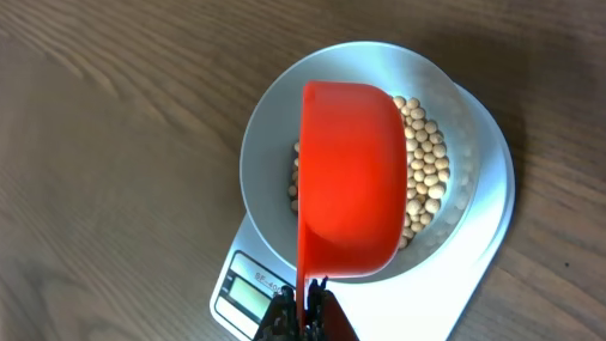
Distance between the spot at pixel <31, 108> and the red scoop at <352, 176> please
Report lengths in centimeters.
47.4
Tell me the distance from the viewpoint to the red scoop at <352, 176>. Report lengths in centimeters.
9.0
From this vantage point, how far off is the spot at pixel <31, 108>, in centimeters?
43.2
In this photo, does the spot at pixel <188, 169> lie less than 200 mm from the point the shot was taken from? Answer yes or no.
No
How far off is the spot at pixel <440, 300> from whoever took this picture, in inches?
8.7
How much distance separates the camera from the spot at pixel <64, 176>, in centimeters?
39.8
